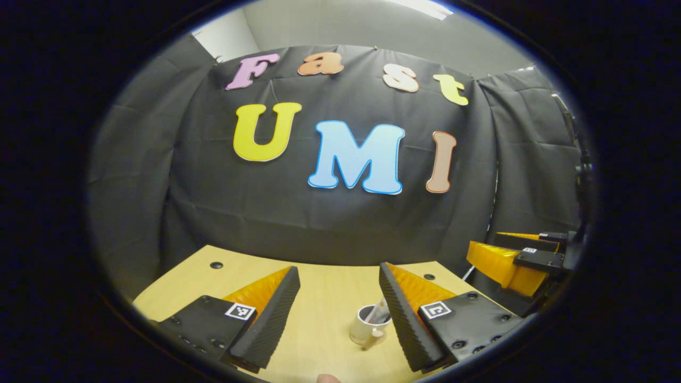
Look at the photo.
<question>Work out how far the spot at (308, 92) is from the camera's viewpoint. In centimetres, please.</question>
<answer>The estimated depth of the spot at (308, 92) from the camera is 54.3 cm.</answer>
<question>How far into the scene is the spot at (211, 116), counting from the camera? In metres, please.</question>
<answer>The spot at (211, 116) is at a depth of 0.527 m.</answer>
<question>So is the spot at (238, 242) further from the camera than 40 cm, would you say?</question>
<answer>yes</answer>
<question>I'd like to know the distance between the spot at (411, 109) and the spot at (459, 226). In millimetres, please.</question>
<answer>distance from the spot at (411, 109) to the spot at (459, 226) is roughly 634 mm</answer>
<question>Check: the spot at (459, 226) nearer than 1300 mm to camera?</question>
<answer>yes</answer>
